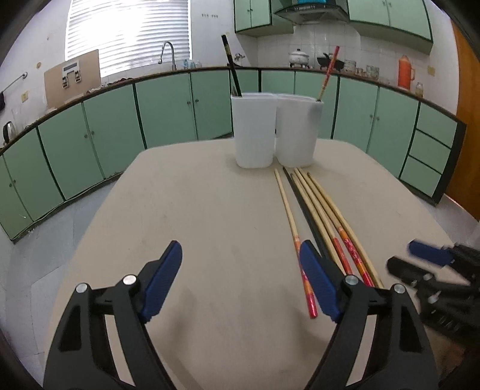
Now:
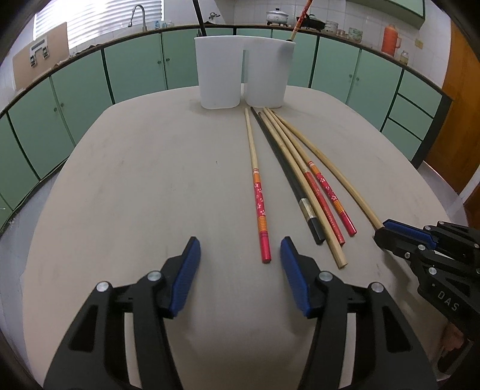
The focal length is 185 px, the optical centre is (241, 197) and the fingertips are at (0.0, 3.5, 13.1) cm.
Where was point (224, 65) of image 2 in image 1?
[260, 126]
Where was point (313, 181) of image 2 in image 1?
[339, 246]
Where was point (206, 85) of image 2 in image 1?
[242, 144]
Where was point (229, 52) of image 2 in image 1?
[264, 112]
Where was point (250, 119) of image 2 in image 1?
[283, 182]
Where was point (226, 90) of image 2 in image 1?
[261, 150]
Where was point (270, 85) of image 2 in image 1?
[301, 145]
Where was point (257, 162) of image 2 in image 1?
[296, 229]
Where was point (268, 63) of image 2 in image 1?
[300, 124]
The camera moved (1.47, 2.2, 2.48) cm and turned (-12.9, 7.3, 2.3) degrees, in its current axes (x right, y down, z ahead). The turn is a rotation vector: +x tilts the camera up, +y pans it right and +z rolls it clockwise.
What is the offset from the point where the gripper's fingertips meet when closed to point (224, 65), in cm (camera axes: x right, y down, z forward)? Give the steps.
Same point in image 1: (260, 126)
Lens distortion: too large to triangulate
Estimated depth ≈ 21.6 cm
Right of the camera ≈ -2.4 cm
Down from the camera ≈ -19.0 cm
Offset = (right, down, depth) − fingertips = (-2.4, -19.0, 21.6) − (0.0, 3.5, 13.1) = (-2.4, -22.5, 8.5) cm
Would closing now pinch that exact spot? no
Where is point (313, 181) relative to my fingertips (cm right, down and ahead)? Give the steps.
Same point in image 1: (339, 246)
Lens distortion: too large to triangulate
Estimated depth ≈ 16.4 cm
Right of the camera ≈ 6.8 cm
Down from the camera ≈ -1.5 cm
Offset = (right, down, depth) − fingertips = (6.8, -1.5, 16.4) − (0.0, 3.5, 13.1) = (6.8, -5.0, 3.3) cm
Would closing now pinch that exact spot? no
